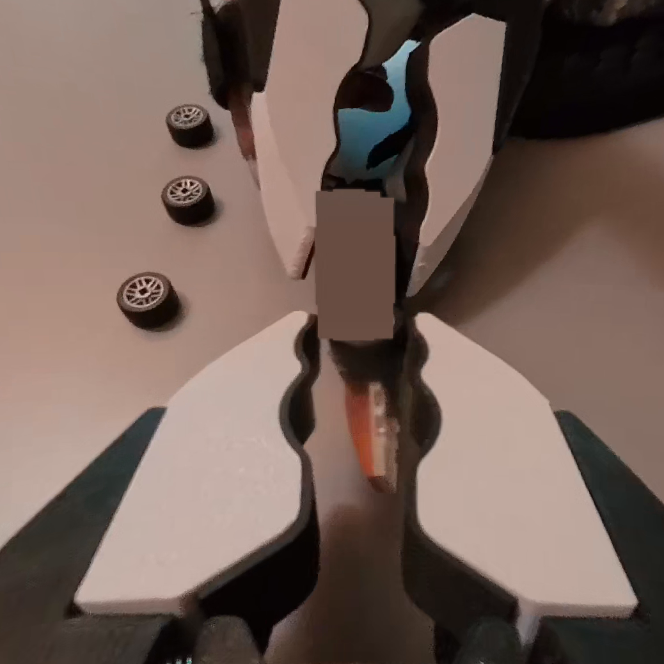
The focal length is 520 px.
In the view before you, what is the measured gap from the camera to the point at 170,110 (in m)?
0.28

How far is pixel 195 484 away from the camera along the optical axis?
0.08m

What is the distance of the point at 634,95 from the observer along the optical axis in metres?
0.25

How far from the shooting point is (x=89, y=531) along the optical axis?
0.07 meters

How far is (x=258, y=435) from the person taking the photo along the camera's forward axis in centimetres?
8.7

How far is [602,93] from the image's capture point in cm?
24.5

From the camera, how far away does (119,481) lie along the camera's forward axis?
0.259 ft

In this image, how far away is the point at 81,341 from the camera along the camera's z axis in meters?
0.20
